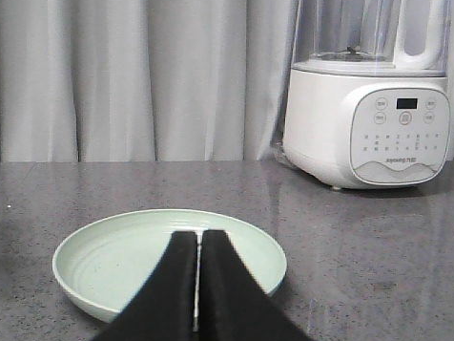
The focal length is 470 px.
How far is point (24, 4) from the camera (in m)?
0.749
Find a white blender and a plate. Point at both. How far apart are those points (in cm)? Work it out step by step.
White blender: at (368, 114), depth ≈ 62.9 cm
Plate: at (103, 262), depth ≈ 43.8 cm
Offset across the image ≈ 34.6 cm
Depth offset = 62.9 − 43.8 = 19.1 cm
Total distance = √(offset across the image² + depth offset²) = √(34.6² + 19.1²) = 39.5 cm
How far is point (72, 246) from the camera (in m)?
0.435
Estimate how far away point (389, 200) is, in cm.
66.0
